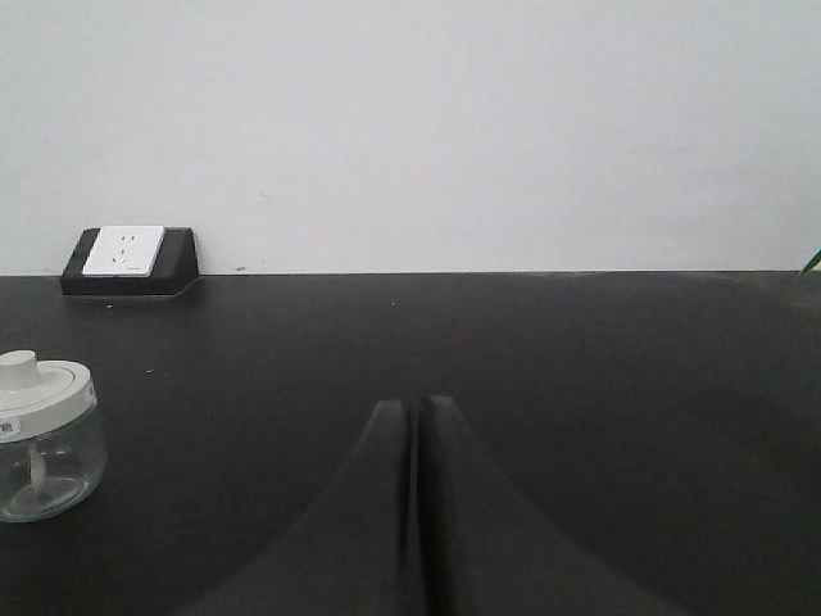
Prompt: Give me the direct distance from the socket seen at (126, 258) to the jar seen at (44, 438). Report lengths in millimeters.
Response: Measured point to point, the socket seen at (126, 258) and the jar seen at (44, 438) are 488mm apart.

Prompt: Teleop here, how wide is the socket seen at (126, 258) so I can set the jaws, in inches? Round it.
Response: The width across the socket seen at (126, 258) works out to 4in.

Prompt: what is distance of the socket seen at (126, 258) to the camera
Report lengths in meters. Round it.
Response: Measured from the camera, the socket seen at (126, 258) is 0.83m away.

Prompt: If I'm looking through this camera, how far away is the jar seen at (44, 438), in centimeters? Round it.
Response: The depth of the jar seen at (44, 438) is 38cm.

